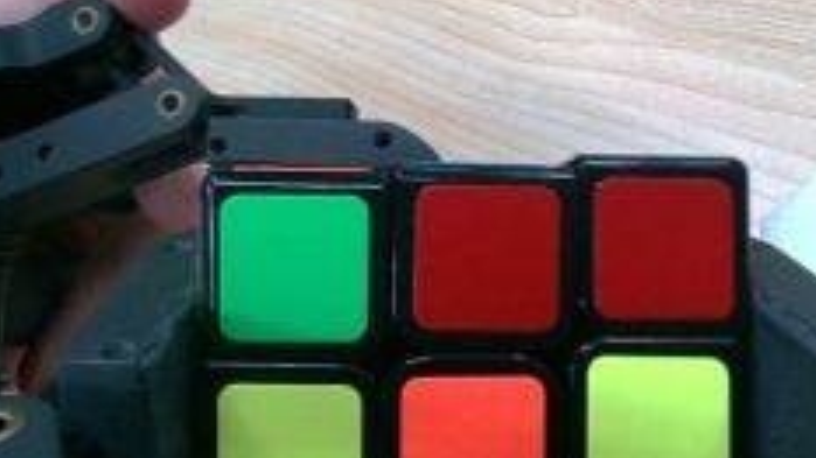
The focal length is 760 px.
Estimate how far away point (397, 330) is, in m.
0.082
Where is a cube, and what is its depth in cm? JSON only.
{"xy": [474, 403], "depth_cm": 8.2}
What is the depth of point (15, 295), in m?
0.165
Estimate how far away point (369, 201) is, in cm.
8.3
